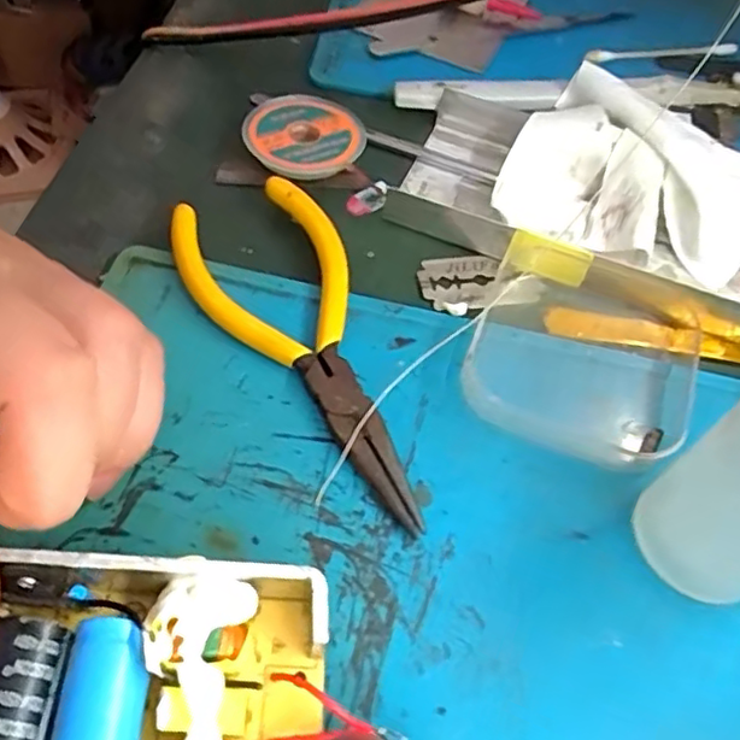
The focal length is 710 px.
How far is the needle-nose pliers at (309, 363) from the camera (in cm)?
22.0
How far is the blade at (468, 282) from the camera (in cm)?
24.3
